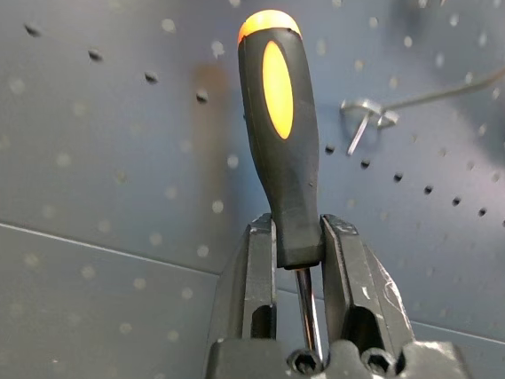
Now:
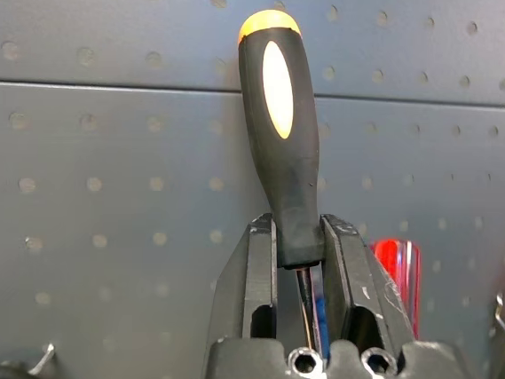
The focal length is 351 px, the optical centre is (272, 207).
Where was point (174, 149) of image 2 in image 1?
[196, 314]
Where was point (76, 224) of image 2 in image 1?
[99, 355]
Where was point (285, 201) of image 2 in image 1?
moved
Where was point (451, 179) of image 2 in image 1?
hidden
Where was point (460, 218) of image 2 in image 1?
out of view
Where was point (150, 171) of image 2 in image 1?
[172, 327]
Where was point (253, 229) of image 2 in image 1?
on the gripper
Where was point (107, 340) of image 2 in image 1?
out of view
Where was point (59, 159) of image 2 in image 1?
[107, 305]
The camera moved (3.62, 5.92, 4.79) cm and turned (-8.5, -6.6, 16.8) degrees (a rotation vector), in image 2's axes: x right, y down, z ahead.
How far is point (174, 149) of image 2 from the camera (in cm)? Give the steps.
Match in image 1: (196, 314)
Lens distortion: small
Without the rotation = (196, 314) rotated by (8.5, 6.6, -16.8) degrees = (264, 269)
Parallax in y = 269 - 149 = 120 px
Pixels from centre = 269 - 207 = 62 px
Depth = (focal length * move down - pixels from centre * move ahead) / parallax = (351 * 5.92 - 62 * 4.79) / 120 = (2077.92 - 296.98) / 120 = 1780.94 / 120 = 14.8 cm
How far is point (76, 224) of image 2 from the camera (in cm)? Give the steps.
Match in image 1: (99, 355)
Lens distortion: small
Without the rotation = (99, 355) rotated by (8.5, 6.6, -16.8) degrees = (192, 326)
Parallax in x = 192 - 76 = 116 px
Pixels from centre = 192 - 272 = -80 px
Depth = (focal length * move right - pixels from centre * move ahead) / parallax = (351 * 3.62 - (-80) * 4.79) / 116 = (1270.62 - (-383.2)) / 116 = 1653.82 / 116 = 14.3 cm
